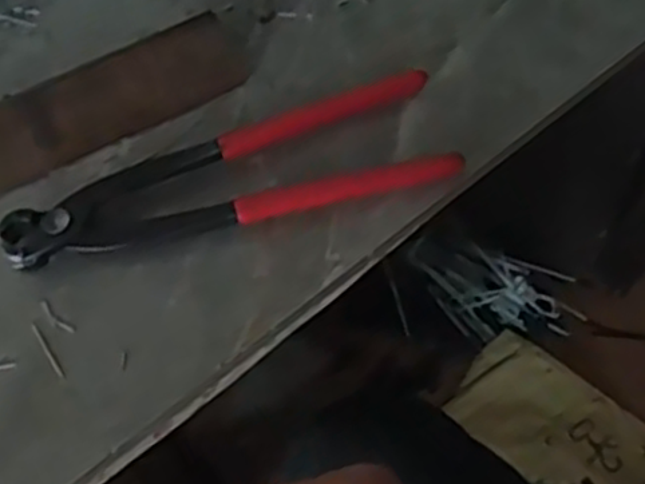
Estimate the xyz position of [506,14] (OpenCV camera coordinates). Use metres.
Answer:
(0.092, -0.114, 0.452)

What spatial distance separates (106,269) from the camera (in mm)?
396

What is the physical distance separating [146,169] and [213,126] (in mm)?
39

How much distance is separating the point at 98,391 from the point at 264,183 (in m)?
0.115

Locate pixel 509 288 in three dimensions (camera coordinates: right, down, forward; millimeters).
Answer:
(239, 59, 1156)

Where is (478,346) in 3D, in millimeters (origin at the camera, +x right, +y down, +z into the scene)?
(207, 139, 1199)

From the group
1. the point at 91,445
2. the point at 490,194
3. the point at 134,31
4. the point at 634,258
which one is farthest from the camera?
the point at 634,258

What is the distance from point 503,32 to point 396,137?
3.18 inches

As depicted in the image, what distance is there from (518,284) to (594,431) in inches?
8.29

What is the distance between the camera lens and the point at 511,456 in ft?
3.878

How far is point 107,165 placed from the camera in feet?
1.394

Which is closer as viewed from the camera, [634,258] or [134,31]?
[134,31]

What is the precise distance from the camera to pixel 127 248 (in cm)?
39.8

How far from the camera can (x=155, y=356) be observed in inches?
14.83

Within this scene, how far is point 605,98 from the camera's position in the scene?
840mm

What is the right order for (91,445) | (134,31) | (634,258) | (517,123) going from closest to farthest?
(91,445) < (517,123) < (134,31) < (634,258)

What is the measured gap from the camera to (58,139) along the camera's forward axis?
16.59 inches

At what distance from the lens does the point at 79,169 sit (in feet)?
1.400

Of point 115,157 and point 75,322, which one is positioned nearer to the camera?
point 75,322

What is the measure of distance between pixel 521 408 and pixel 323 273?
84.7 cm

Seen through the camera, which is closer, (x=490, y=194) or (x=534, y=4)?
(x=534, y=4)

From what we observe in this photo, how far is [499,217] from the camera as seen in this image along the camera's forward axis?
1.104 meters

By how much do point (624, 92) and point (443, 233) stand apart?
0.428 meters
